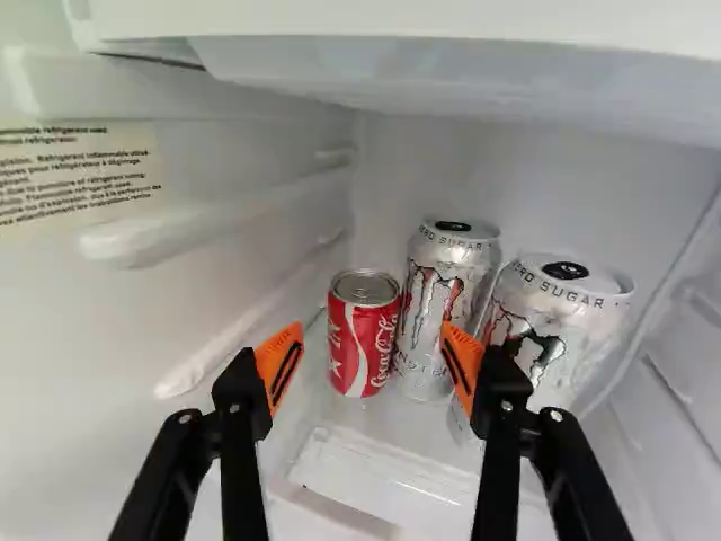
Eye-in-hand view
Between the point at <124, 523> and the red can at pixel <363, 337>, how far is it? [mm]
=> Roughly 143 millimetres in a straight line.
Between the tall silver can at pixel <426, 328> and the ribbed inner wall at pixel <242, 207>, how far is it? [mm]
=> Roughly 145 millimetres in a straight line.
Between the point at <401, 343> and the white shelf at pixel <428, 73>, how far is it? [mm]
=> Roughly 169 millimetres in a straight line.
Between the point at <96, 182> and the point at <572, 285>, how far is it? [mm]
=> Roughly 206 millimetres in a straight line.
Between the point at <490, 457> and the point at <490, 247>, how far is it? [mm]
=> Roughly 112 millimetres in a straight line.
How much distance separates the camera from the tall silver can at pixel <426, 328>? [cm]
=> The tall silver can at pixel <426, 328> sits about 18.5 centimetres away.
